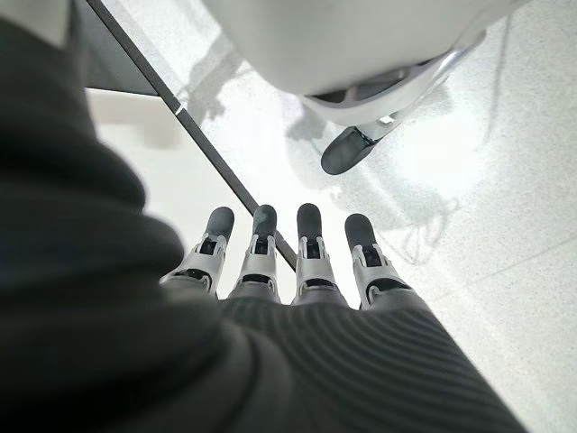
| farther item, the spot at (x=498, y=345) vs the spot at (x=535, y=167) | the spot at (x=498, y=345) |
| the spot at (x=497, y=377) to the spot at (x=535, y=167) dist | 437 mm |
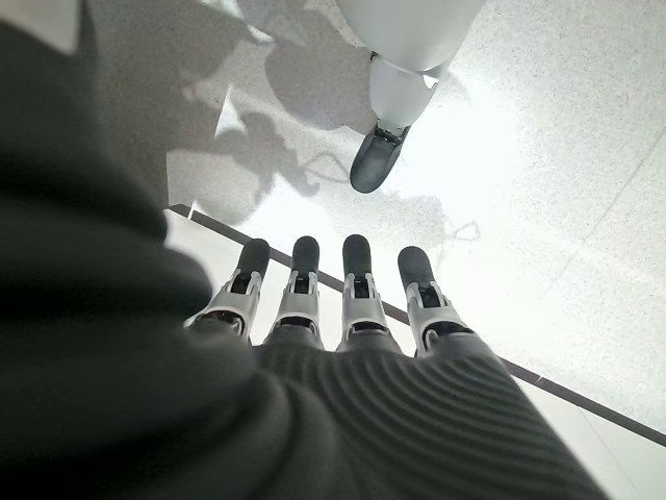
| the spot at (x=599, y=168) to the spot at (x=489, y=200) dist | 168 mm |
